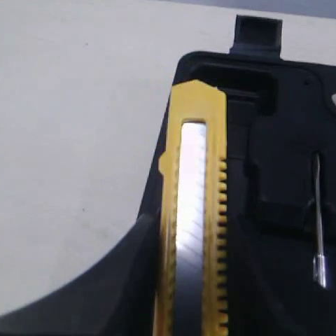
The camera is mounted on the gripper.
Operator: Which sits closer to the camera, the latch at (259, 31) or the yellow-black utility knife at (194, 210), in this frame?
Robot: The yellow-black utility knife, it seems.
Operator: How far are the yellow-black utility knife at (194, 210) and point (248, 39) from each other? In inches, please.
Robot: About 6.1 in, straight-line.
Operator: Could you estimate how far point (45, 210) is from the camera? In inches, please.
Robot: I'd say 7.9 in.
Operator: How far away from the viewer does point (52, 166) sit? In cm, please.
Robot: About 21.6 cm.
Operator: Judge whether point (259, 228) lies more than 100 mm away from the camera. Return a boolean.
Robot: True
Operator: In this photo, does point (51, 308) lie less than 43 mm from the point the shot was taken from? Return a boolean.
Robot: False
